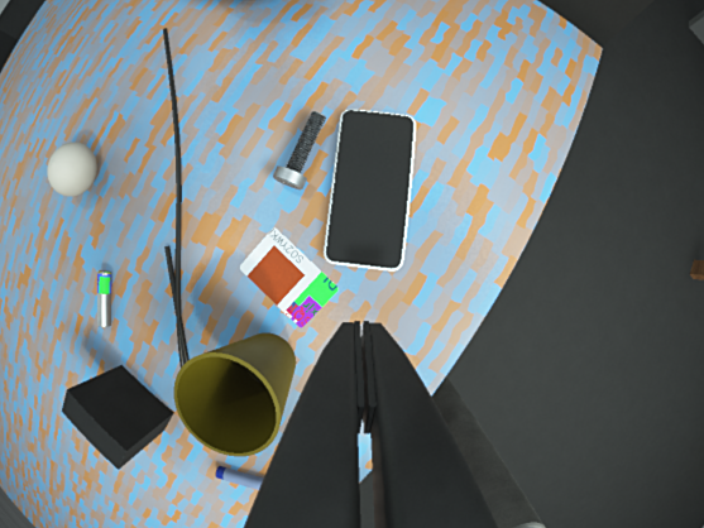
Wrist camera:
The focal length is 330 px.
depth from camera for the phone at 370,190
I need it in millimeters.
About 298 mm from the camera.
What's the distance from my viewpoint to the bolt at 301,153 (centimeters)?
The bolt at 301,153 sits about 28.7 cm away.
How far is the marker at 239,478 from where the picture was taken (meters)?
The depth is 0.305 m.
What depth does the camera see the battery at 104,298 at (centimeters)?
That's 30.4 cm.
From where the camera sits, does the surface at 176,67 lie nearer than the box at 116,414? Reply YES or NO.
NO.
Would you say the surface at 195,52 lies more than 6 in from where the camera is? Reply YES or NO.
YES.
